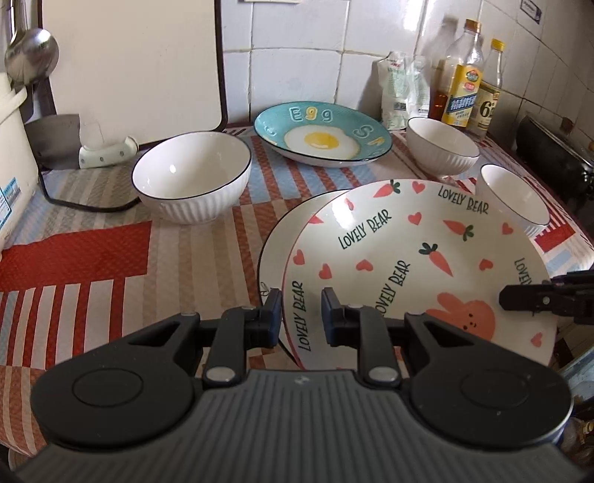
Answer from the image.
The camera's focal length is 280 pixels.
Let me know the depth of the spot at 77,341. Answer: 6.5 inches from the camera.
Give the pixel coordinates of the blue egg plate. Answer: 320,134
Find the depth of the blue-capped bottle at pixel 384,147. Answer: I can't tell, because I don't see any blue-capped bottle.
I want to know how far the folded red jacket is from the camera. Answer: I can't spot any folded red jacket.
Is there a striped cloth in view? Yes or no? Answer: yes
